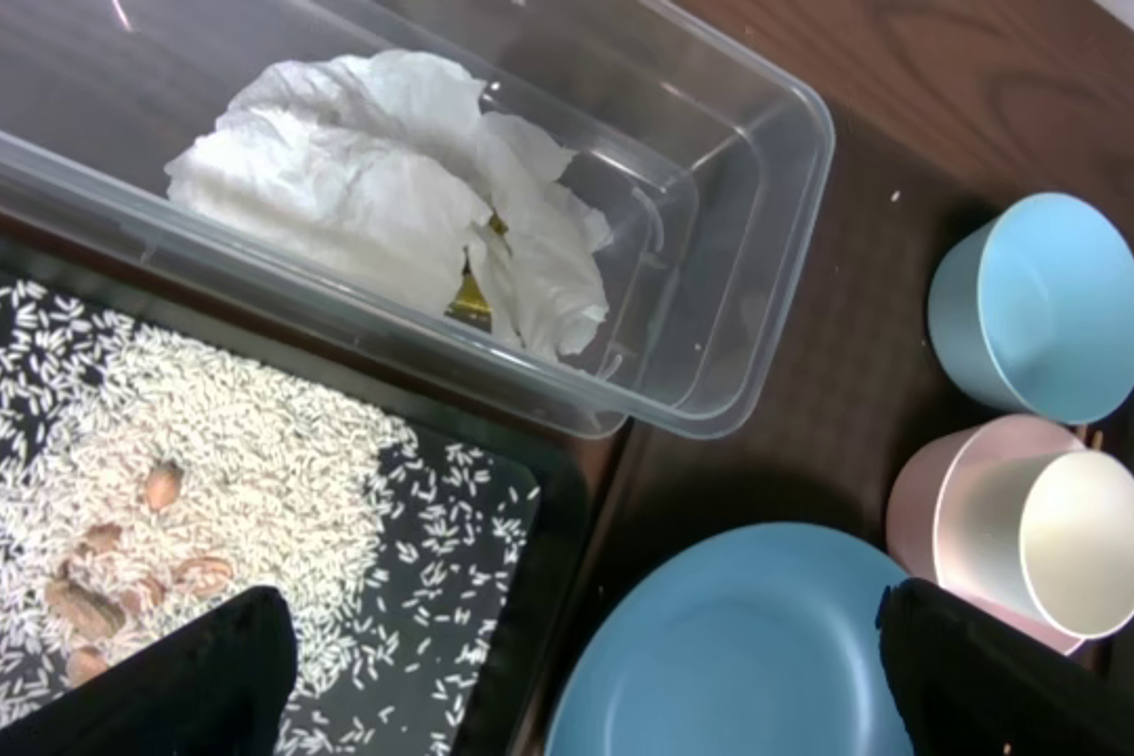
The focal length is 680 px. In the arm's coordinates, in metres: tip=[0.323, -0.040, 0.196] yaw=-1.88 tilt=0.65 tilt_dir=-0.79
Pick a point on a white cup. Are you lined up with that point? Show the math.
White cup: pixel (1051, 528)
Spot straight below the gripper: (419, 507)
Error right in the image ~ 0.254 m
Error up in the image ~ -0.007 m
Image right, in the arm's axes = (cos(yaw), sin(yaw)) = (cos(-1.88), sin(-1.88)) = (-0.304, -0.953)
Image up, in the arm's axes = (-sin(yaw), cos(yaw)) = (0.953, -0.304)
Move = error right * image right + error up * image up = 0.254 * (-0.304, -0.953) + (-0.007) * (0.953, -0.304) = (-0.084, -0.240) m
Target = tip + move = (0.323, -0.040) + (-0.084, -0.240) = (0.239, -0.280) m
Distance to move = sqrt((-0.084)**2 + (-0.240)**2) = 0.254 m
Lined up (within 0.02 m)? 0.254 >= 0.02, so no
